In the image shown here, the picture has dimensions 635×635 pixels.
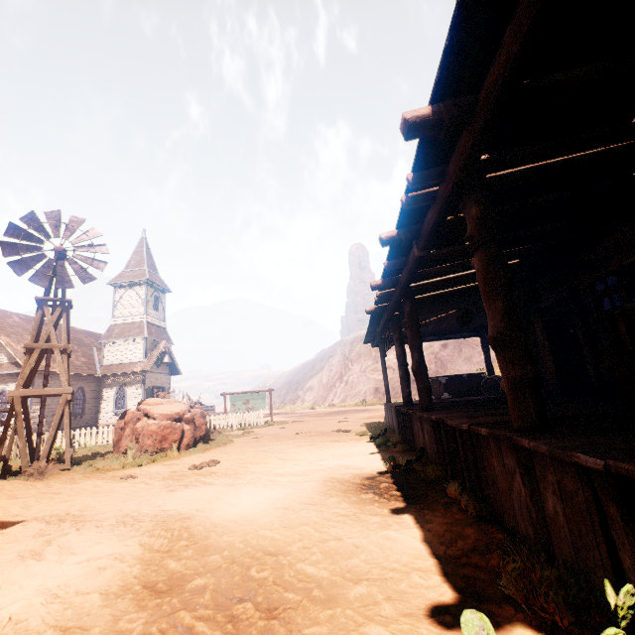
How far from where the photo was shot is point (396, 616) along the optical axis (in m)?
2.10

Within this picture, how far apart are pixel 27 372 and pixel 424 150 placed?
11975mm

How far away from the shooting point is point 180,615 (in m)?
2.30

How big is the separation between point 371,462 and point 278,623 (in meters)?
4.91

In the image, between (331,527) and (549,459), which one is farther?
(331,527)

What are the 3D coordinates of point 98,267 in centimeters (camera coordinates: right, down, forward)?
(-763, -175, 1108)

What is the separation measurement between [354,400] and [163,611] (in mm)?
43090

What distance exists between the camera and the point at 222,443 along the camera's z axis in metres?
12.7

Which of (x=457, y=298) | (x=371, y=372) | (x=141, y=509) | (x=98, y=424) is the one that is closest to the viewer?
(x=141, y=509)

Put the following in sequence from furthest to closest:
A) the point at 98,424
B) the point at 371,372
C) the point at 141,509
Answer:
the point at 371,372 > the point at 98,424 > the point at 141,509

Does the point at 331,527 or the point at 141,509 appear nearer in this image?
the point at 331,527

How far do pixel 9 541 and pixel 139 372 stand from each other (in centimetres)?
2567

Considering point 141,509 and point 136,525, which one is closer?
point 136,525

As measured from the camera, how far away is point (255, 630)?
2088 mm

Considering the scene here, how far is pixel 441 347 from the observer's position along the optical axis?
45.2 metres

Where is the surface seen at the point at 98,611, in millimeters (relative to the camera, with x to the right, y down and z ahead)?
(-1693, 2277, 2457)

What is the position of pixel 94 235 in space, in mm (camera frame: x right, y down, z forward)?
(-7904, -2904, 11266)

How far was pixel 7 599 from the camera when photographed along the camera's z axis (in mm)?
2758

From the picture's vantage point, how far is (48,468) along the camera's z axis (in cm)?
857

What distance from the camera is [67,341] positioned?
10.7 m

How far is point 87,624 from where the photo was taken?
2.33m

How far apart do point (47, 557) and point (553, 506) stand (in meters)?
5.07

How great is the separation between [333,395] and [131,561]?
45738 millimetres
